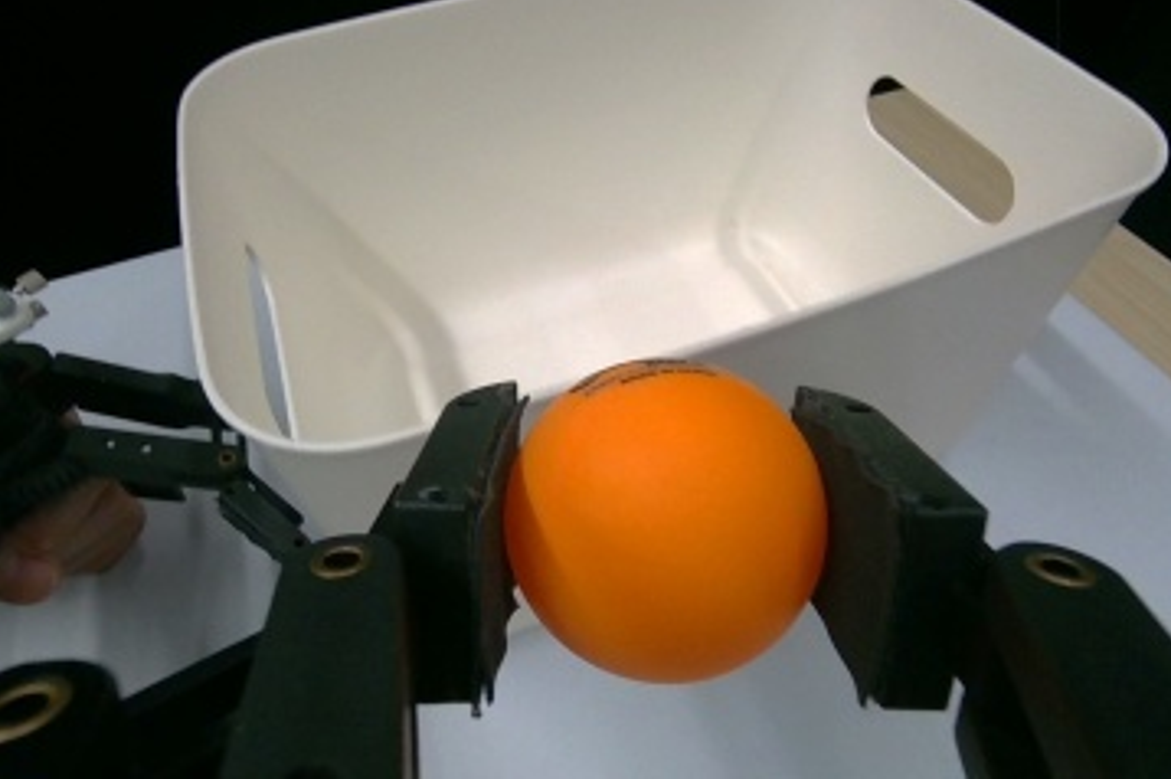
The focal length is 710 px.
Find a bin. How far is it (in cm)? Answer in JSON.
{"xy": [678, 207], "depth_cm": 36.5}
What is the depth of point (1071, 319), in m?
0.35
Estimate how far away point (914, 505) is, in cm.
6.9
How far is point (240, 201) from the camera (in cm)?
24.3
